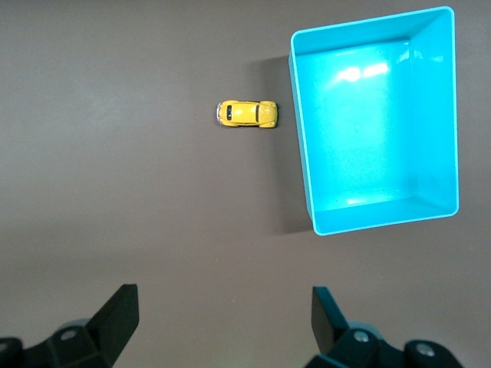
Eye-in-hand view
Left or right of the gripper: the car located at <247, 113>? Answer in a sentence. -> Relative to the end effector, the car located at <247, 113> falls on the right.
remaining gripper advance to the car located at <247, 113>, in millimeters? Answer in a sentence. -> The car located at <247, 113> lies ahead of the gripper tips, along the gripper axis, by 381 millimeters.
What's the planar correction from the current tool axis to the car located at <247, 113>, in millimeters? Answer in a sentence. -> In the gripper's own frame, pointing the fingers straight at the car located at <247, 113> calls for a shift of 14 millimeters to the right and 144 millimeters up.
